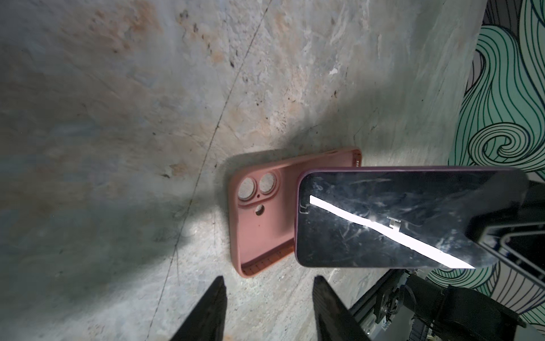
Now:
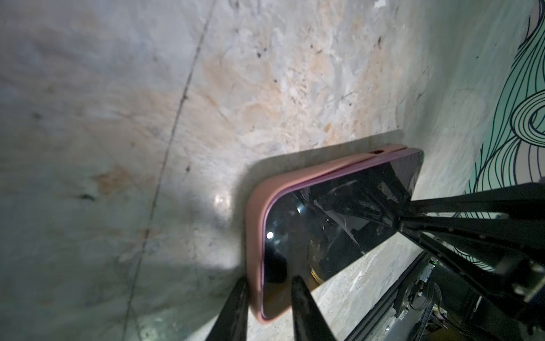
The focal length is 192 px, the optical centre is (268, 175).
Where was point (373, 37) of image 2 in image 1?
[330, 91]
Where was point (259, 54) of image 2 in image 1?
[257, 104]
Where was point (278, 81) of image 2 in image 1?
[268, 118]
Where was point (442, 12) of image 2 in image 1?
[382, 73]
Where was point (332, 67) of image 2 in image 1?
[303, 110]
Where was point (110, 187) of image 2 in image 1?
[177, 172]
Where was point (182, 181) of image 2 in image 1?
[212, 173]
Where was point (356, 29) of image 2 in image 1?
[318, 87]
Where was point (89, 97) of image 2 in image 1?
[175, 126]
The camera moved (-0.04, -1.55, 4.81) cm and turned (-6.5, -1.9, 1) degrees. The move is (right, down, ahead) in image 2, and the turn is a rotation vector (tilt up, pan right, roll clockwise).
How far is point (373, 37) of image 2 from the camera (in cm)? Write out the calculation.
Same point in image 1: (330, 91)
Lens distortion: small, but non-square pixels can throw off triangulation
Estimated depth ≈ 10.4 cm
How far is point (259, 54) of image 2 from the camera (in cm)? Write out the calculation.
Same point in image 1: (257, 104)
Lens distortion: small, but non-square pixels can throw off triangulation
Estimated depth ≈ 6.8 cm
